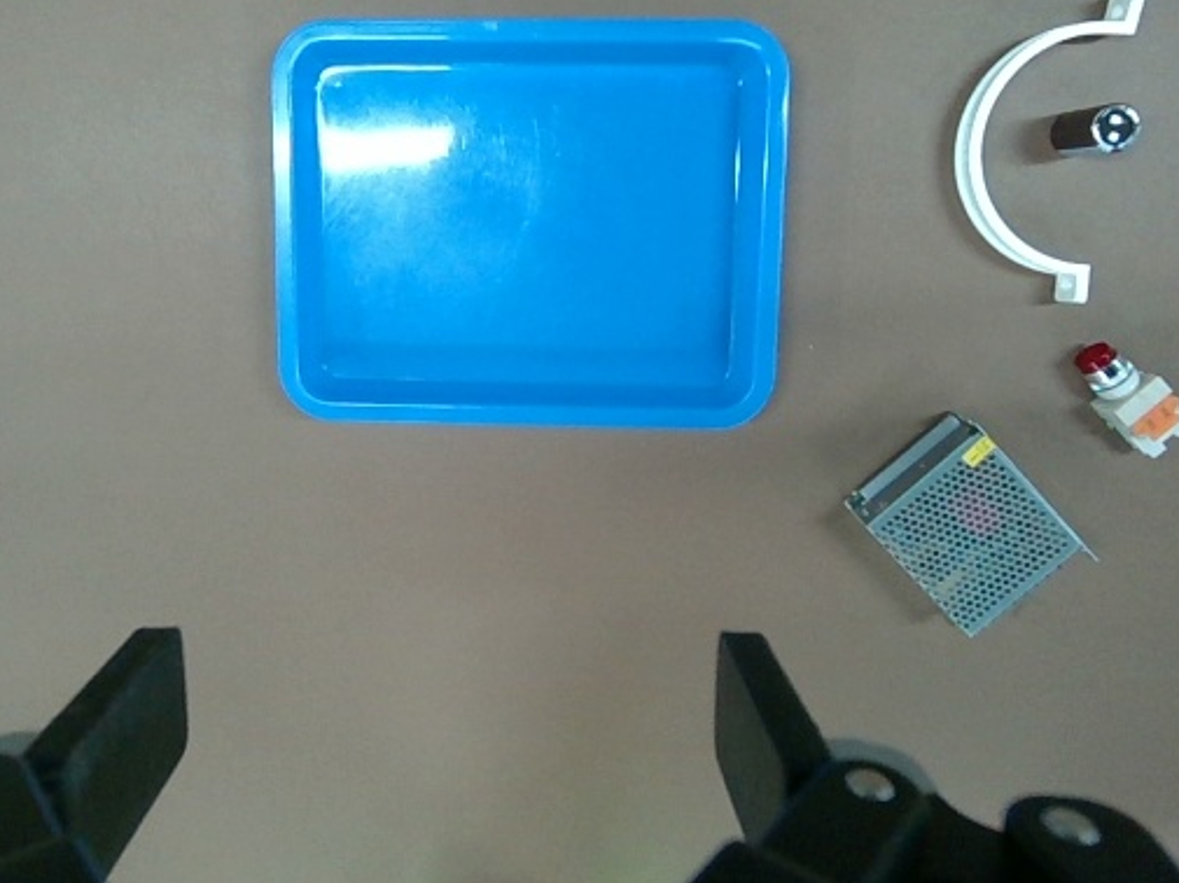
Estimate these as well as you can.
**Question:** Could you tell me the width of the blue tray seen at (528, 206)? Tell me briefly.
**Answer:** The real width of the blue tray seen at (528, 206) is roughly 13.2 inches.

